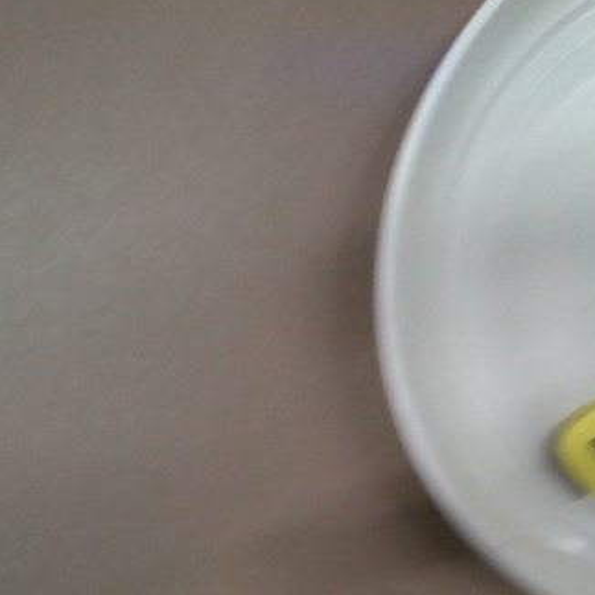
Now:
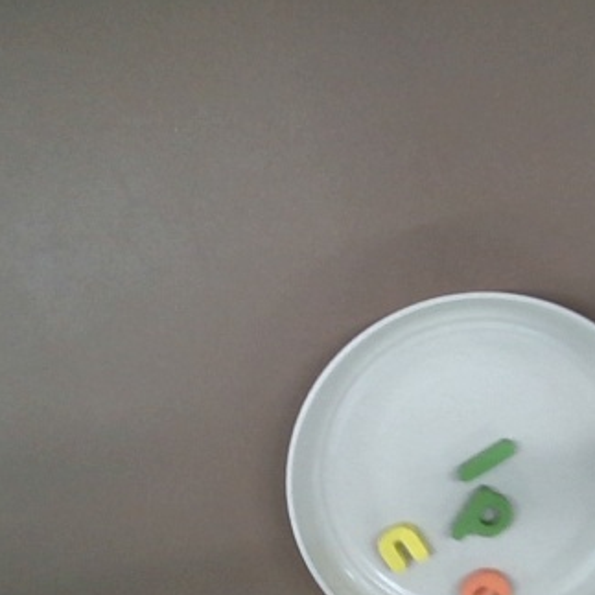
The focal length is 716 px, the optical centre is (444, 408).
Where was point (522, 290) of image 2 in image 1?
out of view
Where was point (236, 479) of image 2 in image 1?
[276, 382]
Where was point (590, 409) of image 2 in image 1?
out of view
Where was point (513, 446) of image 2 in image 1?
out of view
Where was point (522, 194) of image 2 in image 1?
out of view
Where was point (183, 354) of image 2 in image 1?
[127, 149]
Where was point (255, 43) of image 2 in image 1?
out of view
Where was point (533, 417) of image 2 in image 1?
out of view
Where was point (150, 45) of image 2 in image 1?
out of view
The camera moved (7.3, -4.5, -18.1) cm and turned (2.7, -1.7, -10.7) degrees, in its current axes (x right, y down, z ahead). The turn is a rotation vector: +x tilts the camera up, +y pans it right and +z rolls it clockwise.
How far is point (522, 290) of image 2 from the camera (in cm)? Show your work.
Match in image 1: out of view, so can't triangulate
Depth ≈ 36.7 cm
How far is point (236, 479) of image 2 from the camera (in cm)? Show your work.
Match in image 1: (276, 382)
Lens distortion: small
Corrected for the turn = (276, 382) rotated by (-2.7, 1.7, 10.7) degrees = (303, 387)
Shift in y = 387 − 479 = -92 px
Pixels from centre = 387 − 408 = -21 px
Depth = (focal length × move down − pixels from centre × move ahead) / shift = (716 × (-4.5) − (-21) × (-18.1)) / (-92) = (-3222 − 380.1) / (-92) = -3602.1 / (-92) = 39.2 cm
